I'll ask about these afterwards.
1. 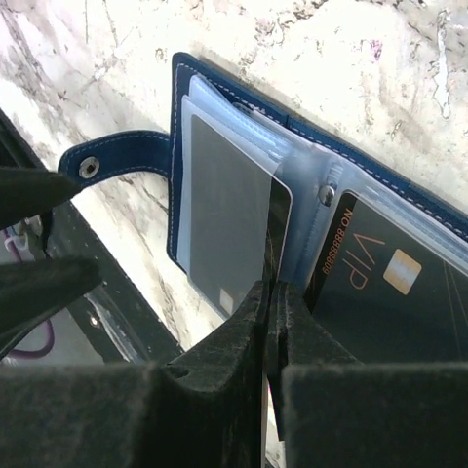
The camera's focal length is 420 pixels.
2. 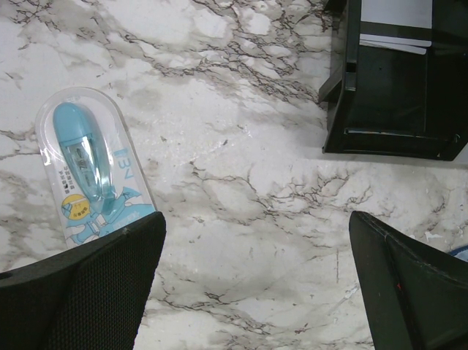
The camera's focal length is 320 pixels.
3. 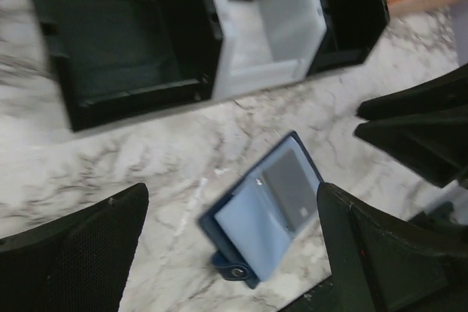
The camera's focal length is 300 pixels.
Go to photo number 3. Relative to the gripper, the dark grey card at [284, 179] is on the right.
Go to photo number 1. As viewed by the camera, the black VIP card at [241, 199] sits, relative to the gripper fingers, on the left.
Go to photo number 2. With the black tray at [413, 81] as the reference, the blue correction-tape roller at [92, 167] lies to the left in the picture.
